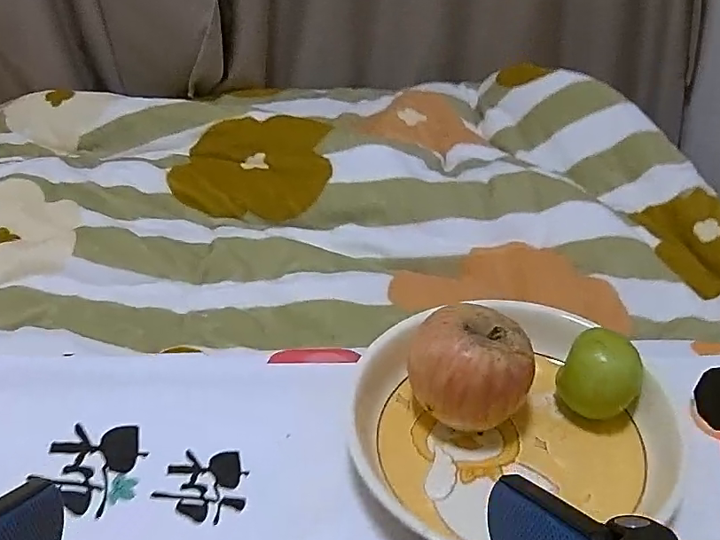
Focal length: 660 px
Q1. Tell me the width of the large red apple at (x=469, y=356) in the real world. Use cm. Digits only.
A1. 7.0

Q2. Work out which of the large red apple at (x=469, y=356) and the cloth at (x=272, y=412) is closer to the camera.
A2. large red apple

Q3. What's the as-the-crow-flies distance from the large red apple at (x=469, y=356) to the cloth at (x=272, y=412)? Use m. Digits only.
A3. 0.131

